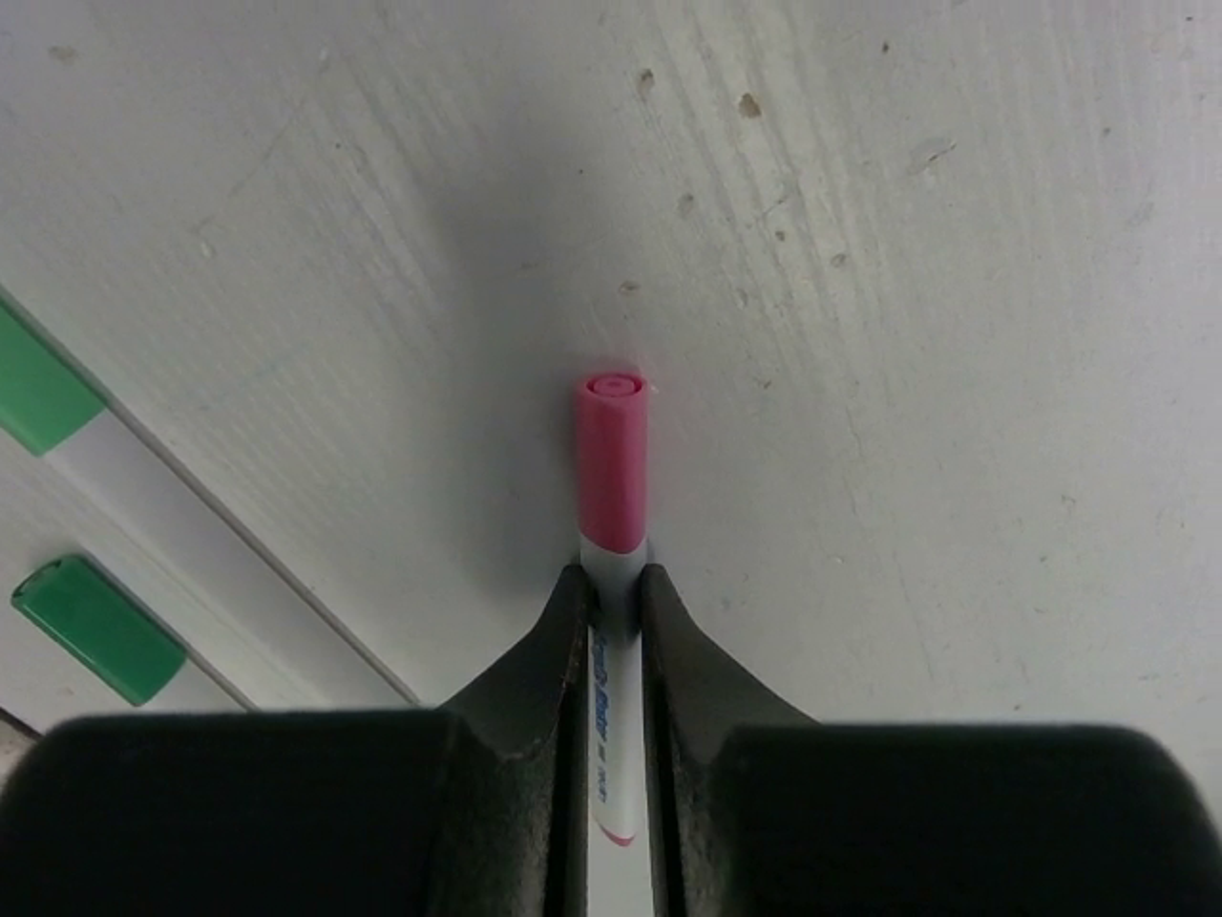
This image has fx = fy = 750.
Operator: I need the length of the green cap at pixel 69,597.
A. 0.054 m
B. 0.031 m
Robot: B. 0.031 m
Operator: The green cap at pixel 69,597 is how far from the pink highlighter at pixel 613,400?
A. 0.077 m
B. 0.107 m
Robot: B. 0.107 m
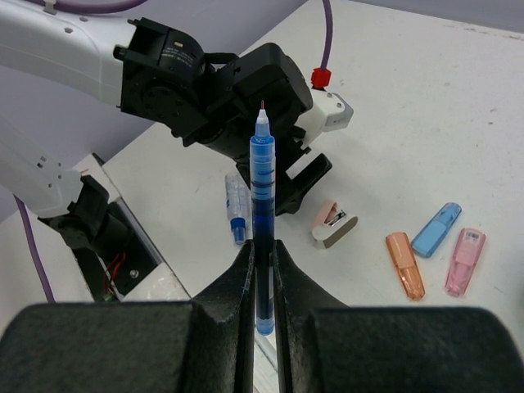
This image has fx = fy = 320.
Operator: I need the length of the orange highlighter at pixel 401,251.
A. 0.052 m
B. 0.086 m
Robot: B. 0.086 m
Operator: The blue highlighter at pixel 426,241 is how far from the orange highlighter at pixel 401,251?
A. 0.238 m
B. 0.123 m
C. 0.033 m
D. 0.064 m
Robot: C. 0.033 m
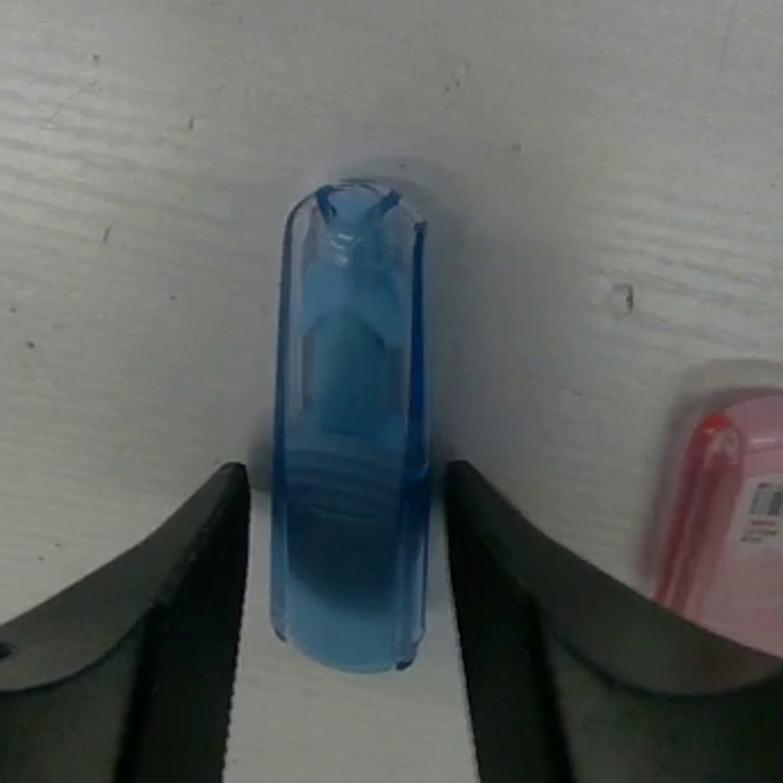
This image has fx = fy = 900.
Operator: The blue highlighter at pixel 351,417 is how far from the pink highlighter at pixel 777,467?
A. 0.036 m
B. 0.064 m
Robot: B. 0.064 m
